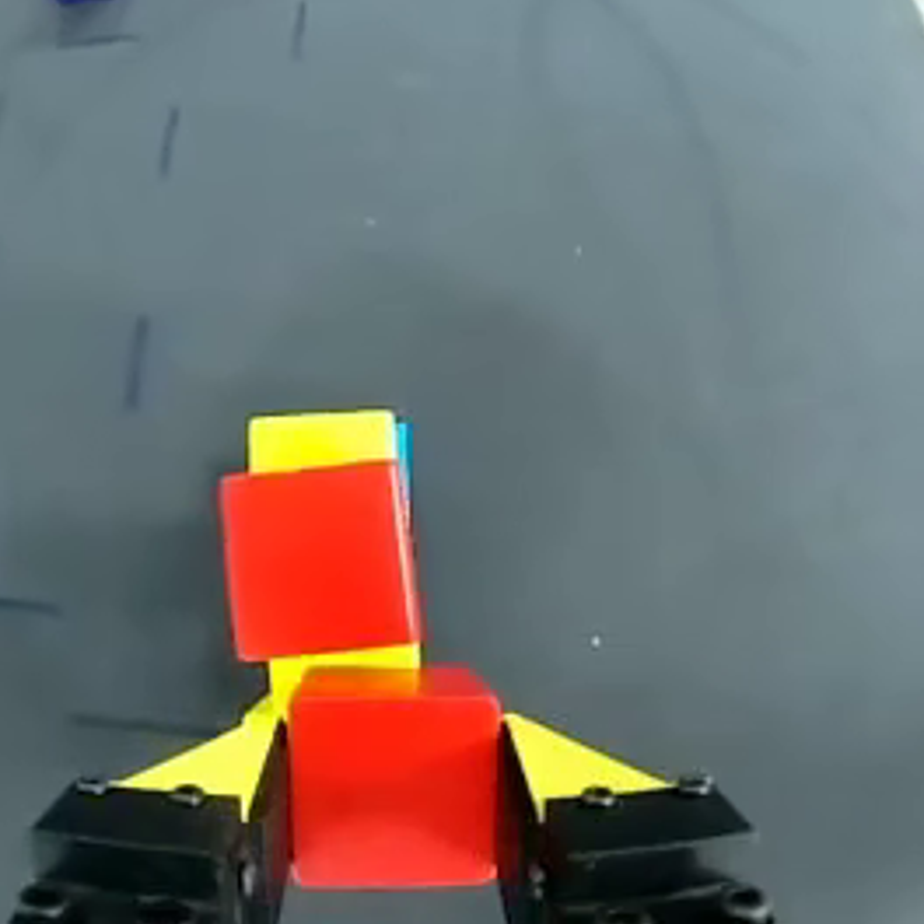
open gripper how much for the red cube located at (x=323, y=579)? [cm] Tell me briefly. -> The width of the red cube located at (x=323, y=579) is 2.9cm.
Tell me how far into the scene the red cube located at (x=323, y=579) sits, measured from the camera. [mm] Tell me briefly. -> Relative to the camera, the red cube located at (x=323, y=579) sits at a depth of 115mm.
